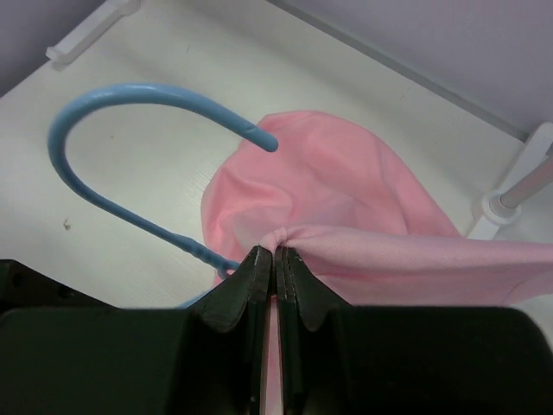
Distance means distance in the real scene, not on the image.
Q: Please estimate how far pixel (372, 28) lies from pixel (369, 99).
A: about 140 mm
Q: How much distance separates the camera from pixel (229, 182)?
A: about 513 mm
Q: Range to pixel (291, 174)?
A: about 516 mm
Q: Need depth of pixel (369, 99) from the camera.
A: about 590 mm
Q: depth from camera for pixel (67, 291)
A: about 214 mm
